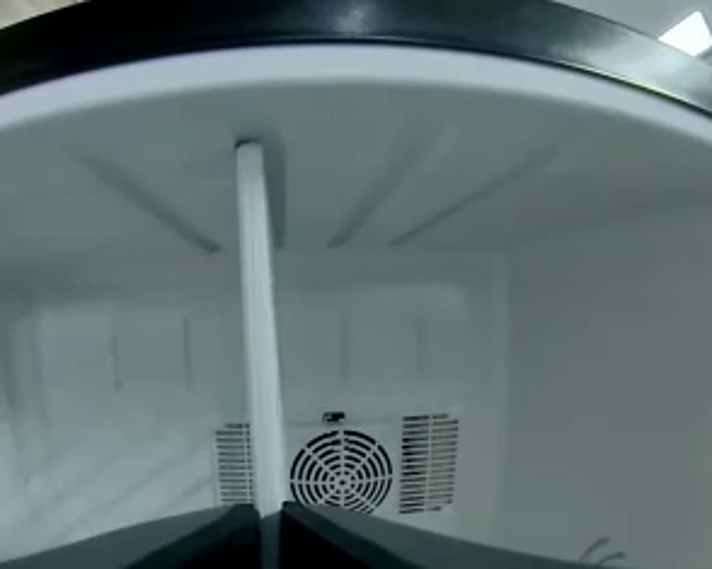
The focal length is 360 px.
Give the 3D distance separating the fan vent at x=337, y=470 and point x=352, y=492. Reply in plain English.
roughly 0.9 inches

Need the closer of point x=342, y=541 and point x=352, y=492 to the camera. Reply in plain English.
Point x=342, y=541 is nearer.

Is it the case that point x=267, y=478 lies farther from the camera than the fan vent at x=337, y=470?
Nope

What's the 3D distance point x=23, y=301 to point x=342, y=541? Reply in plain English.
Straight line: 10.8 inches.

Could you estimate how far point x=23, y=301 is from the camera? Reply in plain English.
Roughly 7.8 inches.

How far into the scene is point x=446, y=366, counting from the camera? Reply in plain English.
It's roughly 10.9 inches from the lens.

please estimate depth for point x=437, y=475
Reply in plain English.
It's 10.9 inches away.

